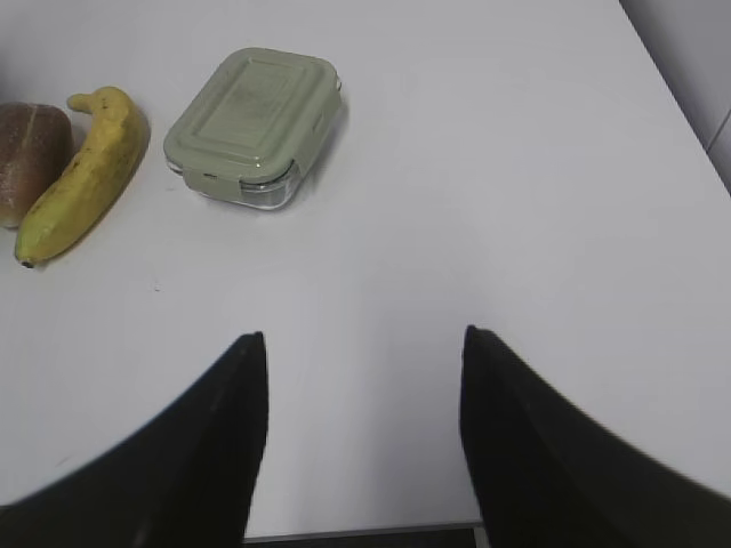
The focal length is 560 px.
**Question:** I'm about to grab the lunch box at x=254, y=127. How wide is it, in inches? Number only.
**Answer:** 4.3

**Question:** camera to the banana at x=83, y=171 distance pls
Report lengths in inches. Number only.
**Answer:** 16.9

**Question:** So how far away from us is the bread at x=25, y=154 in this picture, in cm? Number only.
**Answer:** 42.3

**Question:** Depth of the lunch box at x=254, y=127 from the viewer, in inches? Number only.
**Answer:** 16.3

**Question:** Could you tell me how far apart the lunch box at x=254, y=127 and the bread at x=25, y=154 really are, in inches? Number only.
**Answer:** 6.8

